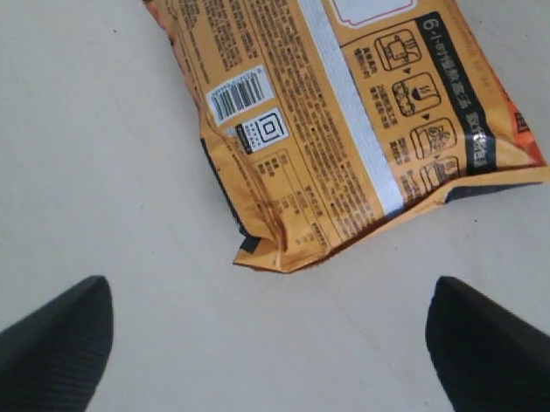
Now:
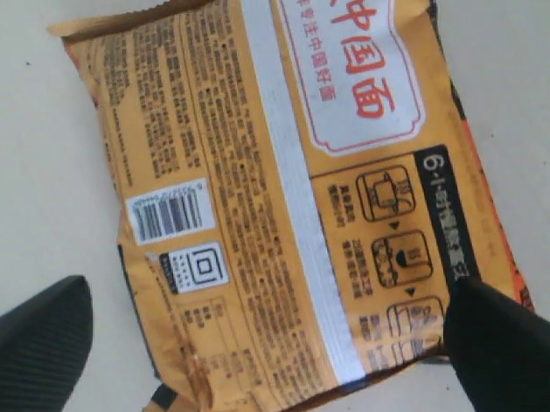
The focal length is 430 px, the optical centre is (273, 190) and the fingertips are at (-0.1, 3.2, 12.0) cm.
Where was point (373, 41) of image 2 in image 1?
out of view
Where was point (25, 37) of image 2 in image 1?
[111, 11]
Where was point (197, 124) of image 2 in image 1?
[252, 27]
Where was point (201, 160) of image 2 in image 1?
[258, 51]
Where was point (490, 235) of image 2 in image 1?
[482, 72]
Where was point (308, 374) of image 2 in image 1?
[357, 199]
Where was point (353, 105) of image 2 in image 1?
out of view
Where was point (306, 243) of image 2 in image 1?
[342, 94]
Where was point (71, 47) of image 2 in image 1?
[151, 3]
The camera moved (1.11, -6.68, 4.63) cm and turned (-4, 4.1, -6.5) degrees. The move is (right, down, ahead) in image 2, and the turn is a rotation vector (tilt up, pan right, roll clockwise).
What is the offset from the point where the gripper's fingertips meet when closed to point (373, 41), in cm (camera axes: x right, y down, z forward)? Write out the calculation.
Same point in image 1: out of view, so can't triangulate
Depth by eye ≈ 13.8 cm
Right of the camera = (x − centre x) × depth ÷ focal length = (373 − 273) × 13.8 ÷ 430 = 3.2 cm
Down from the camera = (y − centre y) × depth ÷ focal length = (41 − 190) × 13.8 ÷ 430 = -4.8 cm
Offset = (right, down, depth) − fingertips = (3.2, -4.8, 13.8) − (-0.1, 3.2, 12.0) = (3.3, -8.0, 1.8) cm
Between the fingers? no
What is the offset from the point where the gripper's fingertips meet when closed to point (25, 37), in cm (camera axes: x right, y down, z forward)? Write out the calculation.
Same point in image 1: (111, 11)
Lens distortion: small
Without the rotation = (111, 11) rotated by (4, -4.1, 6.5) degrees = (93, -52)
Shift in y = -52 − 37 = -89 px
Pixels from centre = -52 − 190 = -242 px
Depth = (focal length × move down − pixels from centre × move ahead) ÷ shift = (430 × (-6.68) − (-242) × 4.63) ÷ (-89) = (-2872.4 − (-1120.46)) ÷ (-89) = -1751.94 ÷ (-89) = 19.7 cm
Right of the camera ≈ -11.2 cm
Down from the camera ≈ -7.0 cm
Offset = (right, down, depth) − fingertips = (-11.2, -7.0, 19.7) − (-0.1, 3.2, 12.0) = (-11.1, -10.2, 7.7) cm
Between the fingers? no
